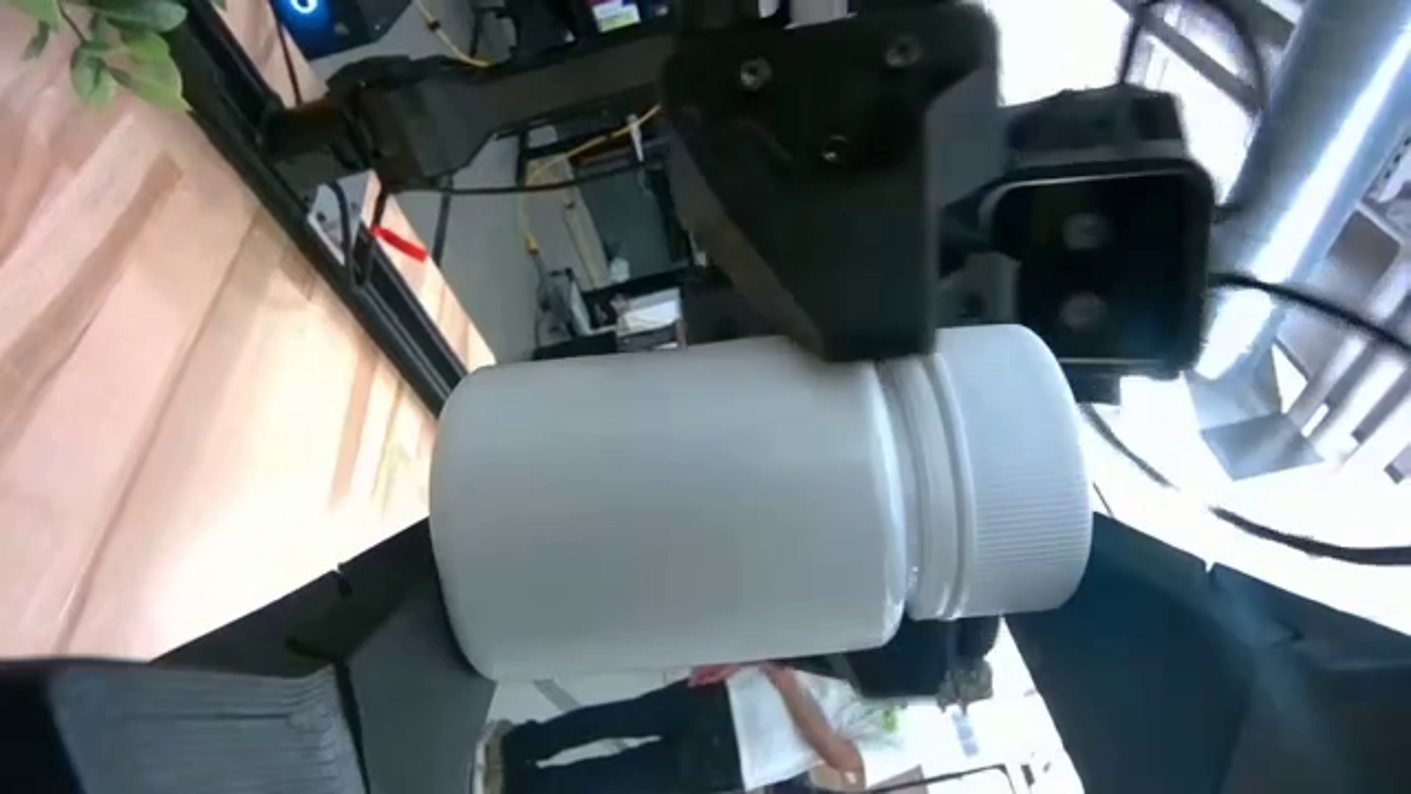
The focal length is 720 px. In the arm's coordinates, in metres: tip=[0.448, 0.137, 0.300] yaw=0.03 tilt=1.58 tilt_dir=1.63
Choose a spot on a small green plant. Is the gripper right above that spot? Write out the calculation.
Small green plant: at (120, 56)
Where the gripper would land: left of the picture
Offset right in the picture ≈ -0.158 m, after correcting for the viewing angle (in raw pixels, the point is right of the landing spot)
Offset up in the picture ≈ 0.221 m
Picture right, in the arm's axes = (cos(yaw), sin(yaw)) = (cos(0.03), sin(0.03)) = (1.000, 0.030)
Picture up, in the arm's axes = (-sin(yaw), cos(yaw)) = (-0.030, 1.000)
Move = offset right * picture right + offset up * picture up = -0.158 * (1.000, 0.030) + 0.221 * (-0.030, 1.000) = (-0.165, 0.216) m
Goal = tip + move = (0.448, 0.137) + (-0.165, 0.216) = (0.283, 0.353) m
Length of the move = sqrt((-0.165)^2 + 0.216^2) = 0.272 m
Lined up (within 0.02 m)? 0.272 >= 0.02, so no
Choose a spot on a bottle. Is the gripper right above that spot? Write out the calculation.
Bottle: at (713, 499)
Where the gripper would land: left of the picture
Offset right in the picture ≈ -0.020 m, after correcting for the viewing angle (in raw pixels, the point is right of the landing spot)
Offset up in the picture ≈ -0.030 m
Picture right, in the arm's axes = (cos(yaw), sin(yaw)) = (cos(0.03), sin(0.03)) = (1.000, 0.030)
Picture up, in the arm's axes = (-sin(yaw), cos(yaw)) = (-0.030, 1.000)
Move = offset right * picture right + offset up * picture up = -0.020 * (1.000, 0.030) + (-0.030) * (-0.030, 1.000) = (-0.019, -0.031) m
Goal = tip + move = (0.448, 0.137) + (-0.019, -0.031) = (0.429, 0.106) m
Length of the move = sqrt((-0.019)^2 + (-0.031)^2) = 0.036 m
Lined up (within 0.02 m)? 0.036 >= 0.02, so no
